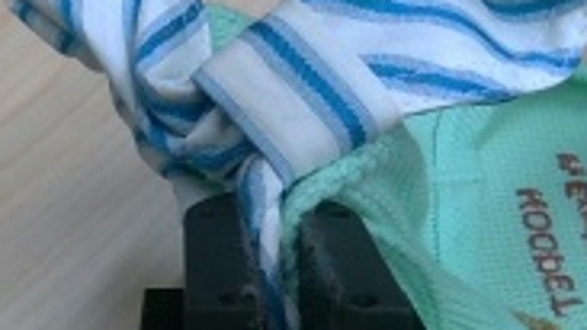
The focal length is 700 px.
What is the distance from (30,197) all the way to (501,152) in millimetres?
162

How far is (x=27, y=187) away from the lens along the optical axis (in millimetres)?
220

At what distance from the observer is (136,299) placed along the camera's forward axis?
0.667 feet

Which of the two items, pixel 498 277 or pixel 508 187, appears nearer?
pixel 498 277

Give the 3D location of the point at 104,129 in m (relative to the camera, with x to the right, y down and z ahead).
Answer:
(-0.066, -0.012, 0.237)

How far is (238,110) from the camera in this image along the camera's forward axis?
3.88 inches

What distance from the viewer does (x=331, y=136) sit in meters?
0.100

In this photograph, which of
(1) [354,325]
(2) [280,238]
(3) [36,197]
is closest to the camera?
(1) [354,325]

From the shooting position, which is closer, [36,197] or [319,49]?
[319,49]

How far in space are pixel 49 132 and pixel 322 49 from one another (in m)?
0.160

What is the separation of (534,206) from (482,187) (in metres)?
0.017

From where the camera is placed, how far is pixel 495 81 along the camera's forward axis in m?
0.117

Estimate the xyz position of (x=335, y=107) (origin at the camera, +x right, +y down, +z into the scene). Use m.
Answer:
(0.005, -0.008, 0.100)

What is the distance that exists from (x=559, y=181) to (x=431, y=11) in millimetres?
158

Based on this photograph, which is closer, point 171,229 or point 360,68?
point 360,68

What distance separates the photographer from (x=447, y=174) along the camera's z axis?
0.244 m

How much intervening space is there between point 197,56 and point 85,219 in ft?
0.410

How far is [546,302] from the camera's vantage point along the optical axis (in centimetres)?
22.3

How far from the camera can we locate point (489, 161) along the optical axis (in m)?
0.251

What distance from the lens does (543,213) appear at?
9.52 inches

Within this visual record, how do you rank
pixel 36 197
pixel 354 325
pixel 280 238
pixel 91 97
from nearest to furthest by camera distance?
pixel 354 325 < pixel 280 238 < pixel 36 197 < pixel 91 97

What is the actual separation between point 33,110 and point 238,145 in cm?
16.0

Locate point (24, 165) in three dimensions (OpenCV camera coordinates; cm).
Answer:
(-9.0, 0.0, 22.4)
